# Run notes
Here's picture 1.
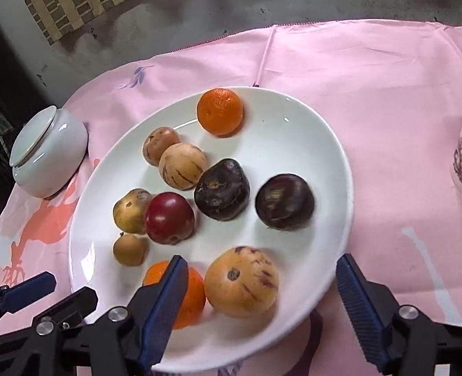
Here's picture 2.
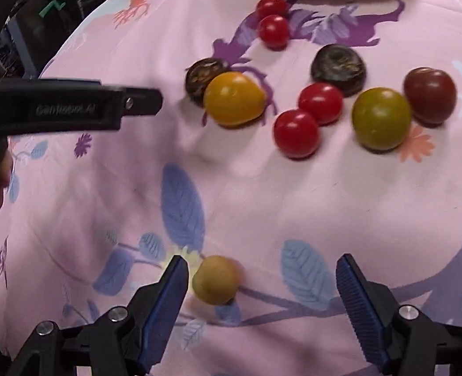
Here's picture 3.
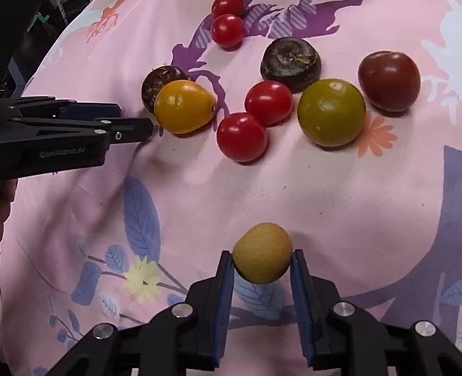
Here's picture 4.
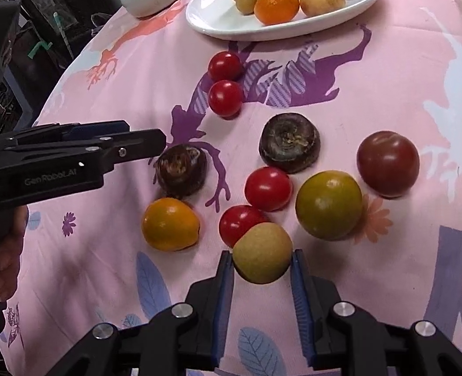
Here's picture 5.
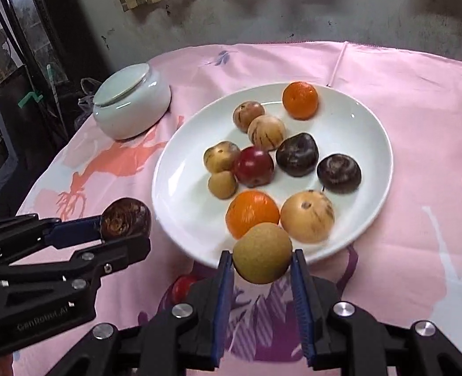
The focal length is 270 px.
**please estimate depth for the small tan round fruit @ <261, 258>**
0.107 m

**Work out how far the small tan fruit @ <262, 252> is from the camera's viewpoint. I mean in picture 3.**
0.105 m

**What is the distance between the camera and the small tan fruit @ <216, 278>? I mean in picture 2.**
0.139 m

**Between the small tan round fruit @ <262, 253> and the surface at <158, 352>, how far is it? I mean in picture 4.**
0.062 m

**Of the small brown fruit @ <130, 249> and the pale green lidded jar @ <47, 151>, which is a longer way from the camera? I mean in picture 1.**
the pale green lidded jar

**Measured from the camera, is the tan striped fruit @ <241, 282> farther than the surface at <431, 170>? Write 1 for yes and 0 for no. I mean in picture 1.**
0

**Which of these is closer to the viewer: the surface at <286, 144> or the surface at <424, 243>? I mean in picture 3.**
the surface at <424, 243>

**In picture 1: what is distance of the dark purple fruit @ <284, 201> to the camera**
0.179 m

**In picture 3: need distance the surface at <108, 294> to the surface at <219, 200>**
0.100 m

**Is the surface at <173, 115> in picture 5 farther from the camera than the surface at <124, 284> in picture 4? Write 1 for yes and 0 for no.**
1

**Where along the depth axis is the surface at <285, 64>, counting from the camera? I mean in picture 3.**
0.166 m

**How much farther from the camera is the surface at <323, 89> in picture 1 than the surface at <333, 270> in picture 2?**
0.110 m

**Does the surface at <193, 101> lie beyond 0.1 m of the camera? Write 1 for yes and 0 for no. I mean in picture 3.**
1

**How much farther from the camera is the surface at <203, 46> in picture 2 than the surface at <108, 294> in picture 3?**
0.091 m

